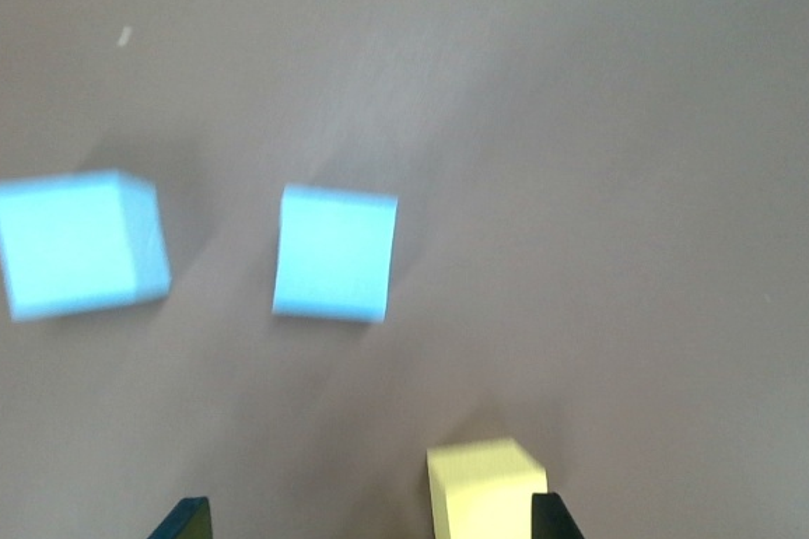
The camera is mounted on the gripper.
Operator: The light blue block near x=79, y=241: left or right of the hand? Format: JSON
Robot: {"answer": "left"}
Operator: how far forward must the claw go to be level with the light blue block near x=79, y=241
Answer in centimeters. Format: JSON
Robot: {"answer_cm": 11.6}
